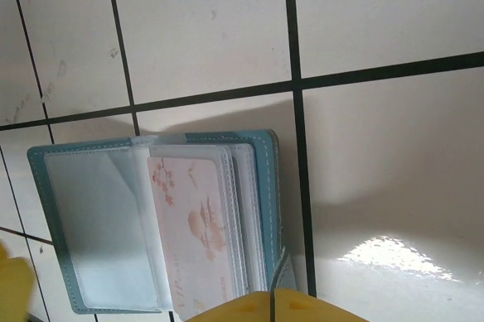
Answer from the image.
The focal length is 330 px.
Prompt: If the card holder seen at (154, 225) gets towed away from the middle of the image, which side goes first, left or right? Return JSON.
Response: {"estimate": "left"}

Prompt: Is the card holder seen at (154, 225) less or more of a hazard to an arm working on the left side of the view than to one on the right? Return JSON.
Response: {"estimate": "more"}

